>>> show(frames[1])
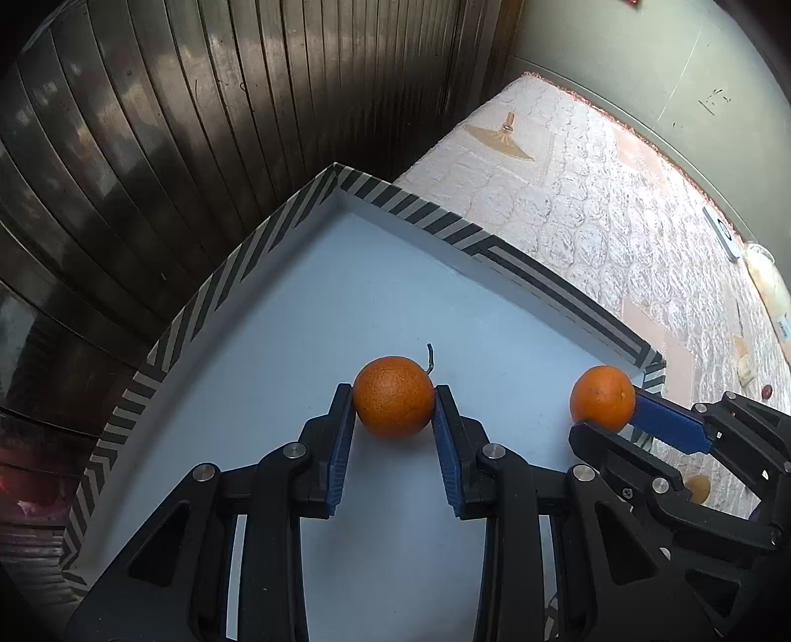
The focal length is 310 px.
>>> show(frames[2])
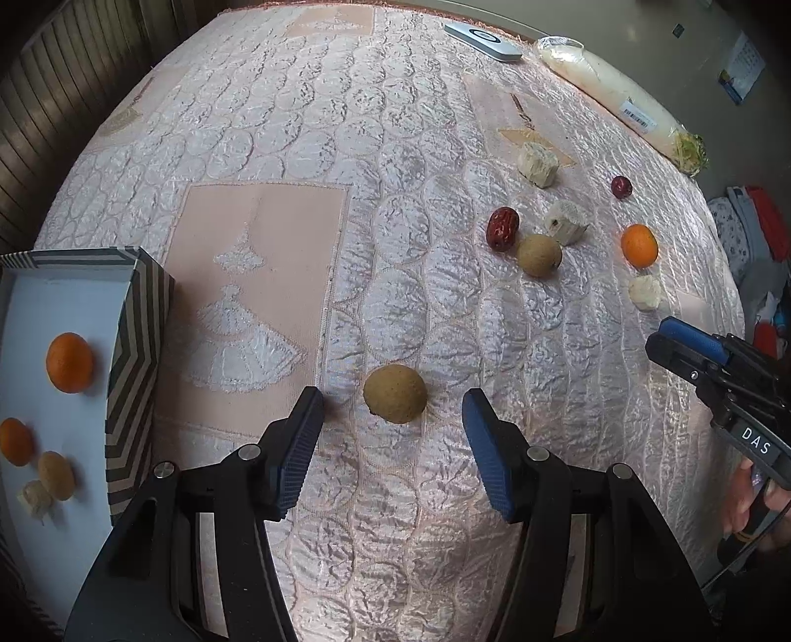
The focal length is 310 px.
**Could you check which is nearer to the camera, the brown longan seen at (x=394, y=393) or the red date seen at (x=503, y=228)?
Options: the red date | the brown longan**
the brown longan

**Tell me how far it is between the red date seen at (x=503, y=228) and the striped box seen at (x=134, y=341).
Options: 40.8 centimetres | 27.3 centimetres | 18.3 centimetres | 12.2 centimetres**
18.3 centimetres

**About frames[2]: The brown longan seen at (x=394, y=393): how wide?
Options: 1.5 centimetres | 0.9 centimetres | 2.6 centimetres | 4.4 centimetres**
2.6 centimetres

